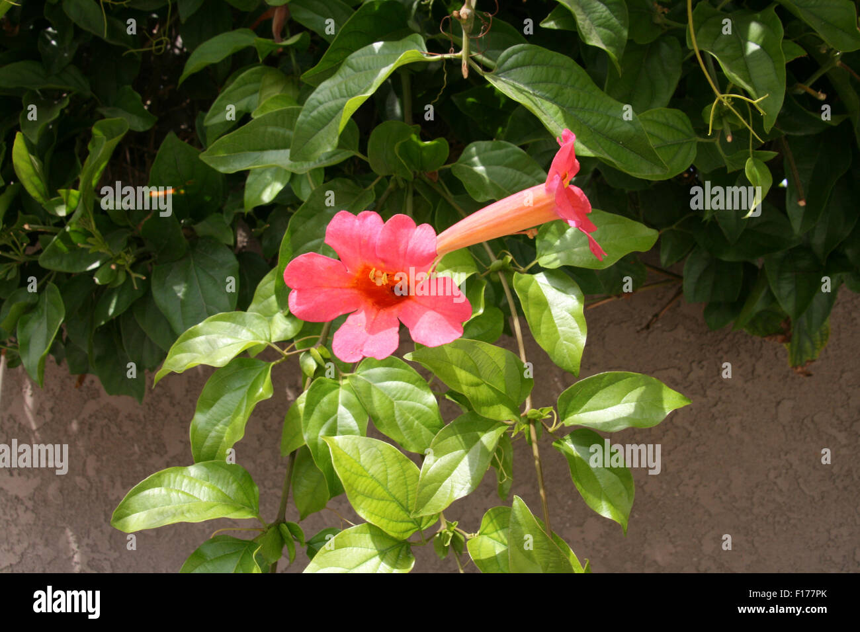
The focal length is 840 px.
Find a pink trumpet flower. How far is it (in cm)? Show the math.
Location: (377, 286)
Edge pixels: (289, 264), (472, 312)
Apparent size = sqrt((472 - 289)^2 + (312 - 264)^2) = 189 px
True size: about 6.1 cm
Depth = focal length * true size / apparent size = 840 * 6.1 / 189 = 27.1 cm
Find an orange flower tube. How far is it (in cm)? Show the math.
Location: (529, 208)
Edge pixels: (436, 248), (579, 188)
Apparent size = sqrt((579 - 436)^2 + (248 - 188)^2) = 155 px
True size: about 5.1 cm
Depth = focal length * true size / apparent size = 840 * 5.1 / 155 = 27.6 cm
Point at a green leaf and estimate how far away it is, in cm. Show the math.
Location: (575, 108)
Edge pixels: (501, 54), (663, 173)
Apparent size = sqrt((663 - 501)^2 + (173 - 54)^2) = 201 px
True size: about 7.1 cm
Depth = focal length * true size / apparent size = 840 * 7.1 / 201 = 29.7 cm
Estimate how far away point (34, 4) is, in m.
0.412
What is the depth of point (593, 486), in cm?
29.6
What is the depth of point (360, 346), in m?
0.269
